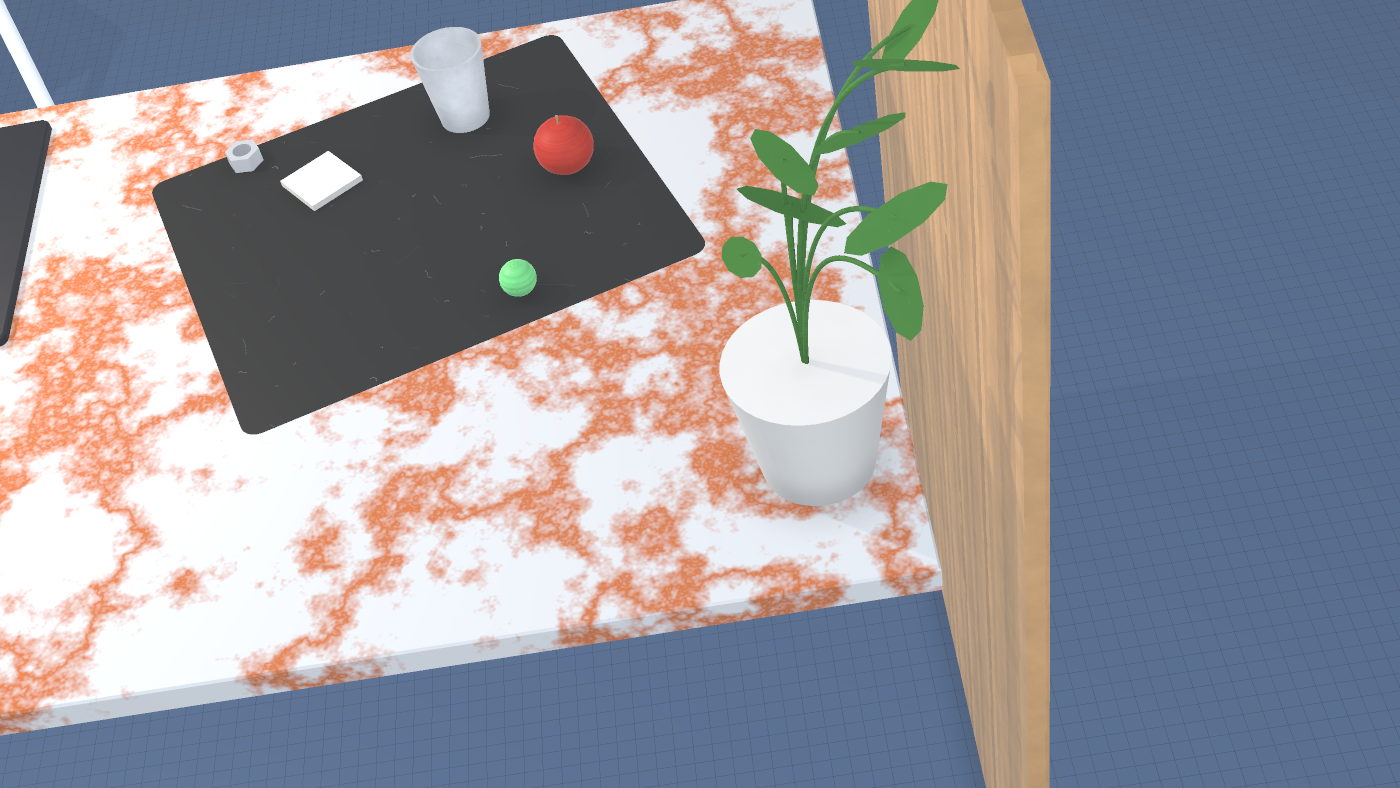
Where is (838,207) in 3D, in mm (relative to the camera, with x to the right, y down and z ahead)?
(134, -180, 1792)

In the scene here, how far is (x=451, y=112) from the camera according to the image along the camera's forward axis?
1.927m

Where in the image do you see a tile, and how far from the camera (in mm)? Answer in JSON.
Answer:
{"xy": [321, 180], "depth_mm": 1917}

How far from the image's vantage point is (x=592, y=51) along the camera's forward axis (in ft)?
6.618

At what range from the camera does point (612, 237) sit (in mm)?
1806

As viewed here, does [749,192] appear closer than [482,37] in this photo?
Yes

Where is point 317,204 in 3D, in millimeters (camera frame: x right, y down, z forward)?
(-391, -193, 1894)

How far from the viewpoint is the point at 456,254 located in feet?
5.974

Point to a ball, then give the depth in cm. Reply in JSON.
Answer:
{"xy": [517, 277], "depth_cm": 174.1}

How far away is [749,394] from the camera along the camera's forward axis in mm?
1470

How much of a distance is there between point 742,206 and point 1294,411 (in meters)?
1.066

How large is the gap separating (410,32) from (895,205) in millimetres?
2297

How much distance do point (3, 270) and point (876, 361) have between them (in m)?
0.944

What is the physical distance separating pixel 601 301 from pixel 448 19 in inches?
71.69

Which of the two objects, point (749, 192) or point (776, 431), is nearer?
point (749, 192)

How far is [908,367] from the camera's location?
2.363 meters

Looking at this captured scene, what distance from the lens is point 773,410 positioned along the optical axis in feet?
4.773

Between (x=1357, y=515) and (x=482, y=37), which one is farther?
(x=1357, y=515)

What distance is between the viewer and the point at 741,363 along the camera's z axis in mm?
1494
